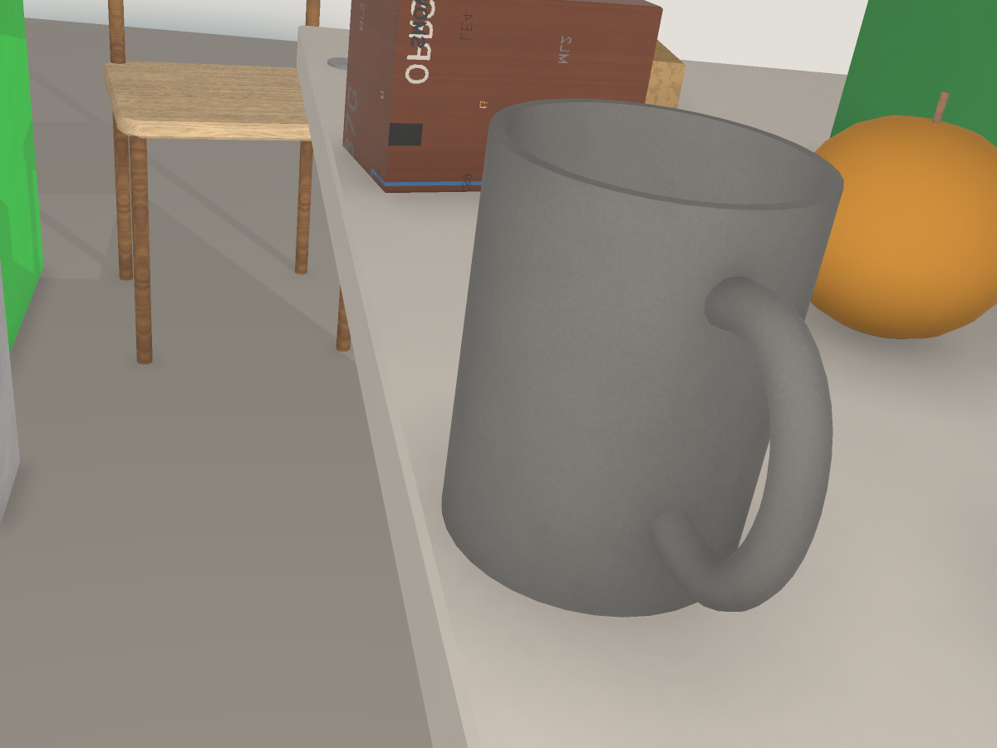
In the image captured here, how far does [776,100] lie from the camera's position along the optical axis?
0.701 metres

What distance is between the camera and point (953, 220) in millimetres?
328

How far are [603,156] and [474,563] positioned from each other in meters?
0.097

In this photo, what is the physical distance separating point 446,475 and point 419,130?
0.226 meters

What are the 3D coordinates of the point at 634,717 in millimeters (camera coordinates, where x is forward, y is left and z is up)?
(200, -26, -65)

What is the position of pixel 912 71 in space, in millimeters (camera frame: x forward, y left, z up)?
(494, -193, 141)

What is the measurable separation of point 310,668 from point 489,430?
1.216m

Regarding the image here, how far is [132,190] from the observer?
5.963 feet

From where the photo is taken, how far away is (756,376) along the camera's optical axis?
0.205 metres

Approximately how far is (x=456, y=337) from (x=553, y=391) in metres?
0.130

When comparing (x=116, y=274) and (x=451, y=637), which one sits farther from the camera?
(x=116, y=274)

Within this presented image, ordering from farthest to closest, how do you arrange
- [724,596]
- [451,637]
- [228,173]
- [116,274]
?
[228,173]
[116,274]
[451,637]
[724,596]

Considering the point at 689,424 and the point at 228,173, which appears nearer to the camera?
the point at 689,424

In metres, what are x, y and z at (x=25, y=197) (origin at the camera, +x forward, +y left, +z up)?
(2.065, 0.921, 0.344)

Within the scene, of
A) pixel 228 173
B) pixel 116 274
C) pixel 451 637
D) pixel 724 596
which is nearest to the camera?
pixel 724 596

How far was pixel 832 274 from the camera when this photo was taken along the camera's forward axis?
34.8cm

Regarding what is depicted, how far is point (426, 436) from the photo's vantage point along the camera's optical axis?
0.277m

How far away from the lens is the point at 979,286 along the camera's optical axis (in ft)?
1.106

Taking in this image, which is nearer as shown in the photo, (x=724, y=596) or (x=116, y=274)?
(x=724, y=596)

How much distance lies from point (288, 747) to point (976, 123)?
106.2 cm

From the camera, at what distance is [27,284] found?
209.2 centimetres

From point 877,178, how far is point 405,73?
186 millimetres

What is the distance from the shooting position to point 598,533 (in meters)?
0.214
